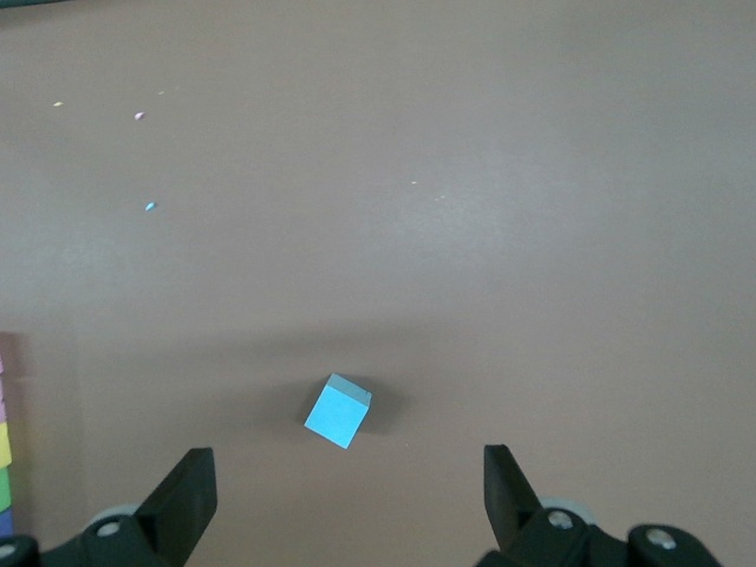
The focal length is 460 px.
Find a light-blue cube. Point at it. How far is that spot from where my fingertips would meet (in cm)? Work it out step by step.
Where the fingertips would meet: at (350, 451), depth ≈ 16.4 cm
Light-blue cube: at (343, 406), depth ≈ 54.3 cm
Forward = object depth − fingertip depth = 54.3 − 16.4 = 37.9 cm
Right of the fingertips ≈ -3.4 cm
Down from the fingertips ≈ 8.5 cm
Total distance = √(forward² + right² + down²) = √(37.9² + (-3.4)² + 8.5²) = 39.0 cm
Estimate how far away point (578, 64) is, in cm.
56.8
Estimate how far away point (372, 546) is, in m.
0.61
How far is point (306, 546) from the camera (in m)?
0.62
